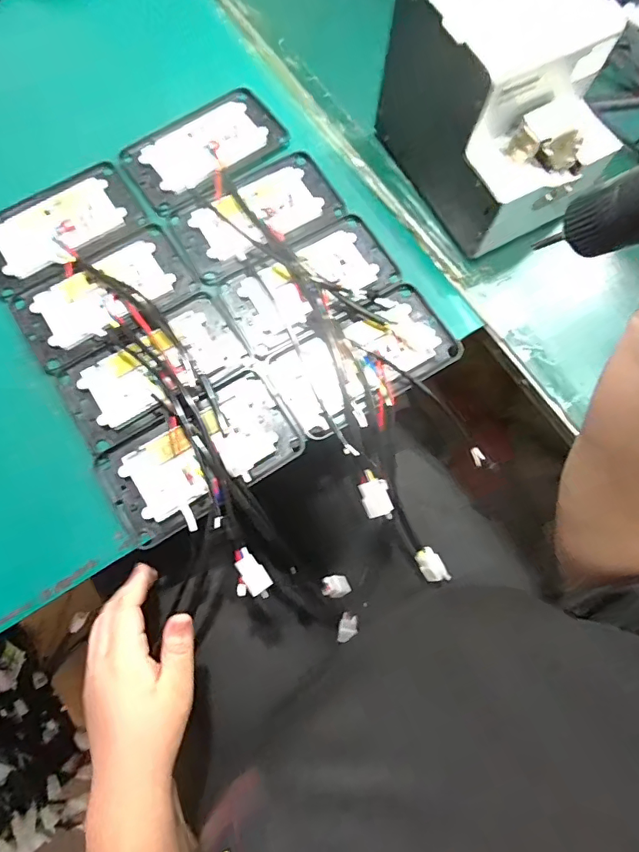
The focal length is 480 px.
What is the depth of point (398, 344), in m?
0.40
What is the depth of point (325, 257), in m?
0.42
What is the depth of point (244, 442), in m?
0.38
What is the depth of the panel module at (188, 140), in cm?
47.7
